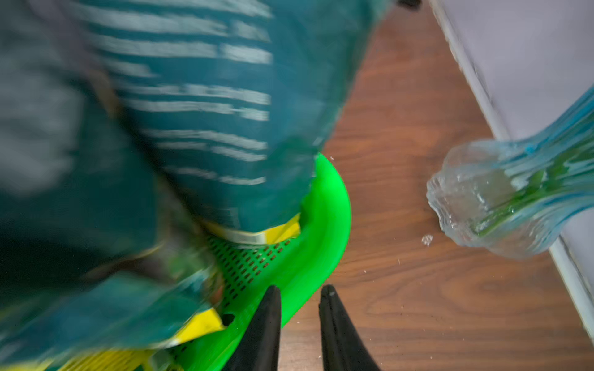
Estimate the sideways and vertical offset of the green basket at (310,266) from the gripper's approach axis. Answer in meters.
Right 0.009 m; down 0.047 m.
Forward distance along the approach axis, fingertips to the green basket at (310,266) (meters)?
Approx. 0.061 m.
